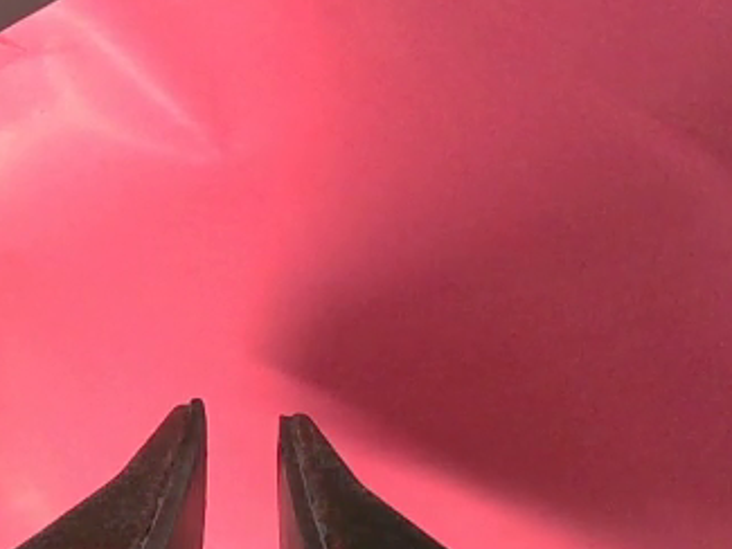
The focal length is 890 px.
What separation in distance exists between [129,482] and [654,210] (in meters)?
0.107

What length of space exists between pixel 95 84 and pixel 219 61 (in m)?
0.028

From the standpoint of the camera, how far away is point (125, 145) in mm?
176

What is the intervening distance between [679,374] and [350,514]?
0.298 feet

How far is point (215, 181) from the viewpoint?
0.565 feet

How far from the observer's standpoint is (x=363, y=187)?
166 mm

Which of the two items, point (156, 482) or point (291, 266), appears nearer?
point (156, 482)

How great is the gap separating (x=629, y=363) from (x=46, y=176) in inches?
4.79

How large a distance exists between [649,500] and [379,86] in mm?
92

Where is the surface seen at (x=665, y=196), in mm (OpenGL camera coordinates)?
(52, 14, -166)

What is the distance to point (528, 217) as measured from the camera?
0.544 feet

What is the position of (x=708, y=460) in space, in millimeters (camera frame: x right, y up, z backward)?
(61, -34, -168)

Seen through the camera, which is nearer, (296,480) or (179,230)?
(296,480)

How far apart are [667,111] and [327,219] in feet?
0.205

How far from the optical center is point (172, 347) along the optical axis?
17.9cm

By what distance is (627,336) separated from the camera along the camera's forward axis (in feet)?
0.551

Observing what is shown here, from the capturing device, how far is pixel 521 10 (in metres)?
0.163

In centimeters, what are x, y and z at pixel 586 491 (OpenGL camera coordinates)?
(4.1, -4.1, -17.2)

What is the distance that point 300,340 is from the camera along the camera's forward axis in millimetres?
173

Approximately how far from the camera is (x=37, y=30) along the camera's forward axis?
0.186m

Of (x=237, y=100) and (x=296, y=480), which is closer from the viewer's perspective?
(x=296, y=480)
